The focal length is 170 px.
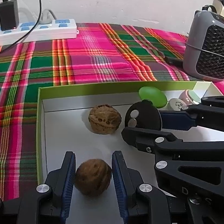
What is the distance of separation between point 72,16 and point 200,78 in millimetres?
396

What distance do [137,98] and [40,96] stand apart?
110 mm

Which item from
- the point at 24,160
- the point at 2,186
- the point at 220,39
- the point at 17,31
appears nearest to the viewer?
the point at 2,186

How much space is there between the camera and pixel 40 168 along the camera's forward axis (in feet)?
0.337

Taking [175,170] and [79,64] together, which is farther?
[79,64]

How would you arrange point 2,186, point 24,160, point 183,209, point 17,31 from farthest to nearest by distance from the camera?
point 17,31
point 24,160
point 2,186
point 183,209

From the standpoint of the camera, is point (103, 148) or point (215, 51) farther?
point (215, 51)

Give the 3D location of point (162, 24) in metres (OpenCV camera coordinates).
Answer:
(0.193, -0.318, 0.533)

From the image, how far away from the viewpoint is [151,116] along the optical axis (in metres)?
0.154

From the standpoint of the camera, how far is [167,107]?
19.5 cm

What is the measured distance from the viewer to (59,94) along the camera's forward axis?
0.539 ft

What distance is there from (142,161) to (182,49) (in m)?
0.367

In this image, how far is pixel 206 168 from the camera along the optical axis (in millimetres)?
76

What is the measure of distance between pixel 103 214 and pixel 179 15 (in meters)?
0.657

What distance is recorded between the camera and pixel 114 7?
45.4 centimetres

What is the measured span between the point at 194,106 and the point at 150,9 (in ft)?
1.595

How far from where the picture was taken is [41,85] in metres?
0.206

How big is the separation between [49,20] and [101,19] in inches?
8.29

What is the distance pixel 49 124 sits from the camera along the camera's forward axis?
0.540 feet

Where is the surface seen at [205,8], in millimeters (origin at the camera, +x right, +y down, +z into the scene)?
(192, -201, 246)

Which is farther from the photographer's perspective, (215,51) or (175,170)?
(215,51)

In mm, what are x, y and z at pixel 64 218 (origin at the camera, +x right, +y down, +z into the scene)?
(-21, 50, 64)

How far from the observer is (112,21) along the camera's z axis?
0.489m
